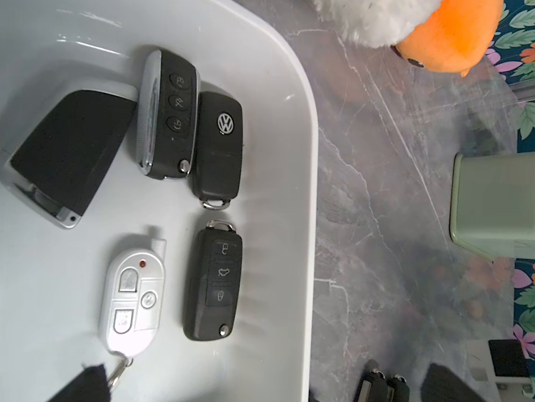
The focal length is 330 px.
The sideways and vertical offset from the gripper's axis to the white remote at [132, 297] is 3.0 inches left and 1.5 inches down.
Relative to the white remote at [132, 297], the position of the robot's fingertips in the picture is lower.
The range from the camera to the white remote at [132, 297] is 7.0 inches.
